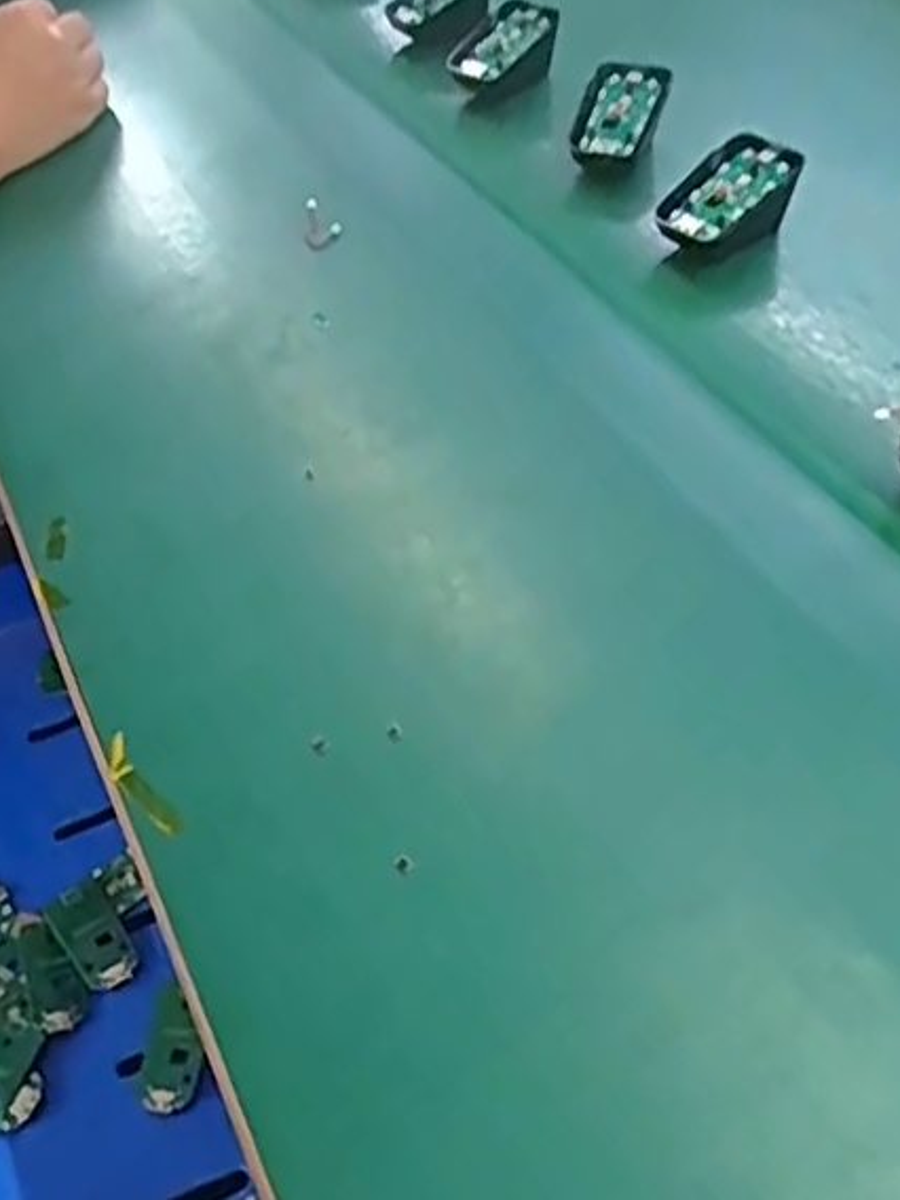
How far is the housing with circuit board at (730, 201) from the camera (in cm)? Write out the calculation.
Endpoints: (684, 249), (787, 147)
Real size: about 7.4 cm
Size in pixels = sqrt((787 - 684)^2 + (249 - 147)^2) = 145 px
Focal length: about 1180 px
Depth = focal length * real size / size in pixels = 1180 * 7.4 / 145 = 60.2 cm
